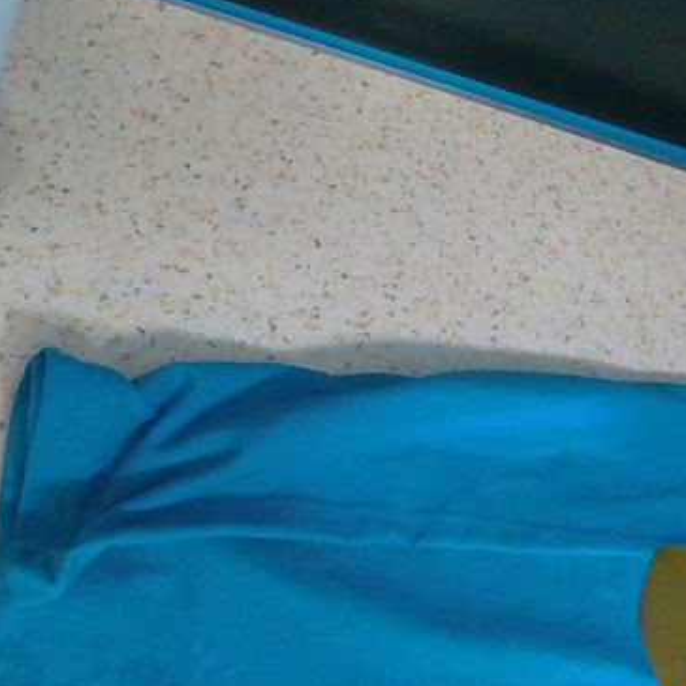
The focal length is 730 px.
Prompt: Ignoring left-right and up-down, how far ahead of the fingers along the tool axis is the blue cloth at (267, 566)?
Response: 12.6 cm

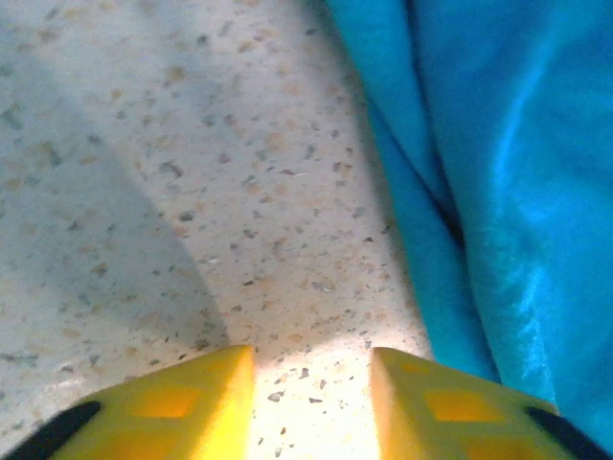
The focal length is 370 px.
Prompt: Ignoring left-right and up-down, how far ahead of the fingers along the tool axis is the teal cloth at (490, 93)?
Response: 3.2 cm

